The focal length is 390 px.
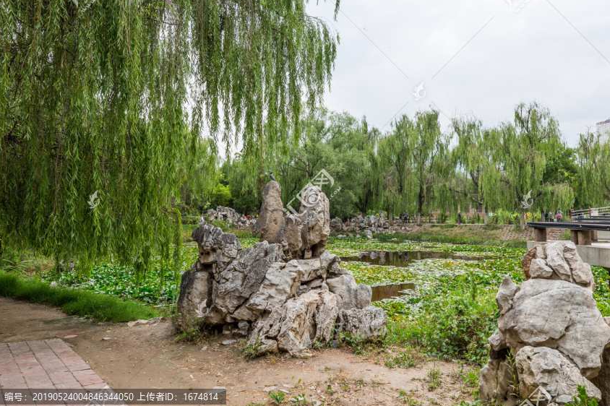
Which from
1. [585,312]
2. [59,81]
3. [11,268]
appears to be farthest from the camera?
[11,268]

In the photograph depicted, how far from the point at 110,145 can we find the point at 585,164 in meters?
27.1

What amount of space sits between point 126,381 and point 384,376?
263cm

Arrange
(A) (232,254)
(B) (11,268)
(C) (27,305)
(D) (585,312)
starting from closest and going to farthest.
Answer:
(D) (585,312) < (A) (232,254) < (C) (27,305) < (B) (11,268)

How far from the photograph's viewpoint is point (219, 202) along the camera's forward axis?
127 ft

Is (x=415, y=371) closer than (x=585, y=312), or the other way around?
(x=585, y=312)

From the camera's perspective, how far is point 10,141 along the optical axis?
13.3ft

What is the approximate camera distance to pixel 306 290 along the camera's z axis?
6020 mm

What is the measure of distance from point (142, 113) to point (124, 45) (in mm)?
734

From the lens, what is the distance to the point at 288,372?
4177 millimetres

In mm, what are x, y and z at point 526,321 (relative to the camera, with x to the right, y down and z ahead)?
(1545, 829, 2711)

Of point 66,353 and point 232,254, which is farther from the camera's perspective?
point 232,254

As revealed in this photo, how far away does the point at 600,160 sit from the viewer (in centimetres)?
2248

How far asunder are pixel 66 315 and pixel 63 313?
0.16 m

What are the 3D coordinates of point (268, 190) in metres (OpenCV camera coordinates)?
(-0.91, -0.32, 9.82)

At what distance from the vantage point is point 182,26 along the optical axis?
4.35 m

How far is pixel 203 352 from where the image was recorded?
495cm

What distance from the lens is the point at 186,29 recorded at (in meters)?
4.36

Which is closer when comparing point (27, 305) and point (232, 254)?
point (232, 254)

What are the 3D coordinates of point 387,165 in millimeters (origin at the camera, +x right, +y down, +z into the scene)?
(5734, -2656, 27192)

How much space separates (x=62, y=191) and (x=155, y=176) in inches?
33.5

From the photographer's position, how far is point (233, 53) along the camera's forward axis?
192 inches

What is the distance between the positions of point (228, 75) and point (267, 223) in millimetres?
4292
